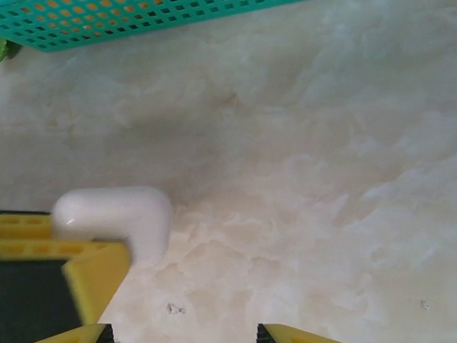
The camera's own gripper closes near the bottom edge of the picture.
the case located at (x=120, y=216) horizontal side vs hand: left
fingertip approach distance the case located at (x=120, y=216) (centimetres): 8.3
